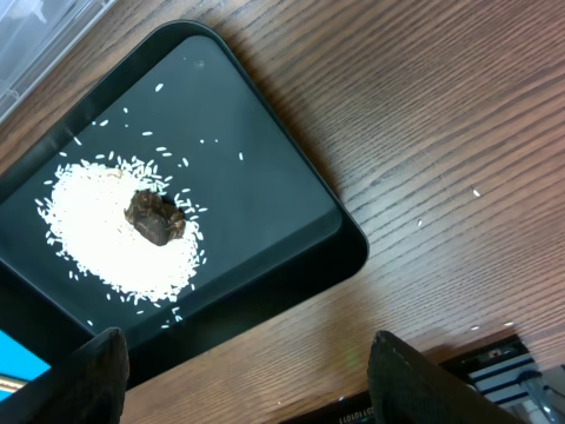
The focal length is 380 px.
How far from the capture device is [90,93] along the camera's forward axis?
0.225 m

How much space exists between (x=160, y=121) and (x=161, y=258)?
110 millimetres

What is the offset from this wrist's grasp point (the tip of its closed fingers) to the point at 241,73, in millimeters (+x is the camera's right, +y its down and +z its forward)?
(-15, -118, 134)

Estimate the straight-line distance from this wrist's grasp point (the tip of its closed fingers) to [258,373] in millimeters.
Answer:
298

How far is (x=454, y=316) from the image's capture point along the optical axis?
33.2cm

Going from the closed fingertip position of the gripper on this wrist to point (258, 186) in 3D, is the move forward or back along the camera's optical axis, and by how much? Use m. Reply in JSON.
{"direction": "forward", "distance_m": 0.172}

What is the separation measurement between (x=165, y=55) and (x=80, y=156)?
9.3 centimetres

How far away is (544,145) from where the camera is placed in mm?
260

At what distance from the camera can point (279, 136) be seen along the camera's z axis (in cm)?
25.0

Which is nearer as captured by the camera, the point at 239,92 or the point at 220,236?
the point at 239,92

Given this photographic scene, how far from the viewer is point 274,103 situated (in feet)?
0.790

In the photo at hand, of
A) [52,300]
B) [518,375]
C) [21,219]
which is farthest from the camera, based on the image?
[518,375]

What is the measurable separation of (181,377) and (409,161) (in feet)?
0.946

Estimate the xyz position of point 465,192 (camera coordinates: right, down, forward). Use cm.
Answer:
(12.5, -1.3, 27.5)

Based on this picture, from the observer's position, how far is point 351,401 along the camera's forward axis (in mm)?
351

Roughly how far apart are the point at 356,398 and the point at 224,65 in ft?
0.994

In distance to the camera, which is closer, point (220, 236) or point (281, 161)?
point (281, 161)

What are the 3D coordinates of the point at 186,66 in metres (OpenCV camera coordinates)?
(-0.058, -0.088, 0.226)

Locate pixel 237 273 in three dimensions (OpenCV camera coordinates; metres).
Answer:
(-0.037, 0.049, 0.304)

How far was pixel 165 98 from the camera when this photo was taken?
0.234m

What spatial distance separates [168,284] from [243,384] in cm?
14.0

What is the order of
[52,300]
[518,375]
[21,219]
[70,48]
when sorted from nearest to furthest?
1. [70,48]
2. [21,219]
3. [52,300]
4. [518,375]

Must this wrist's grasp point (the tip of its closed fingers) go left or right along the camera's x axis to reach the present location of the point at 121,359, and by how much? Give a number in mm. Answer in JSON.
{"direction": "left", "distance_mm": 30}

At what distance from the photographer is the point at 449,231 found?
0.954ft

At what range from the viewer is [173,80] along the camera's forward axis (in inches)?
9.02

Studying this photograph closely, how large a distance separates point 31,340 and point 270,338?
19.9cm

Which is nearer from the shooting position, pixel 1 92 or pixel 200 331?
pixel 1 92
